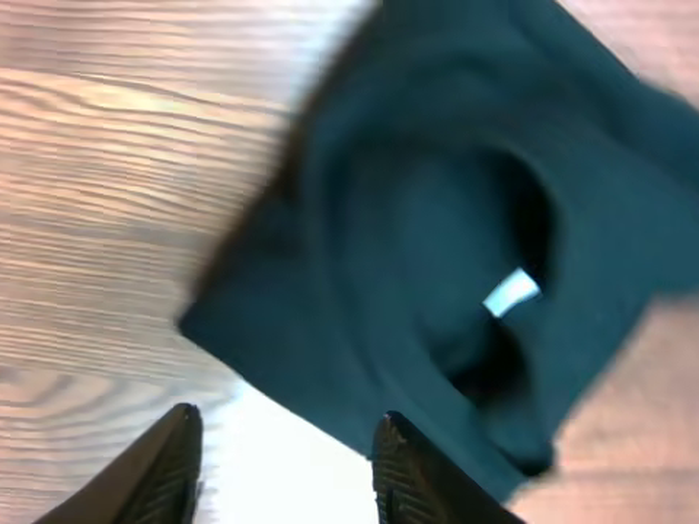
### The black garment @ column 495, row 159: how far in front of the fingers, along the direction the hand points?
That'd be 15.2cm.

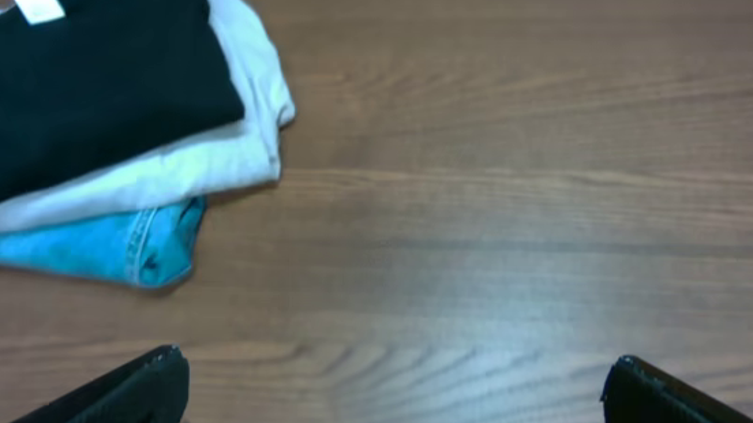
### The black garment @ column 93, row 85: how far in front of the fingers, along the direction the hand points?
That'd be 26.6cm.

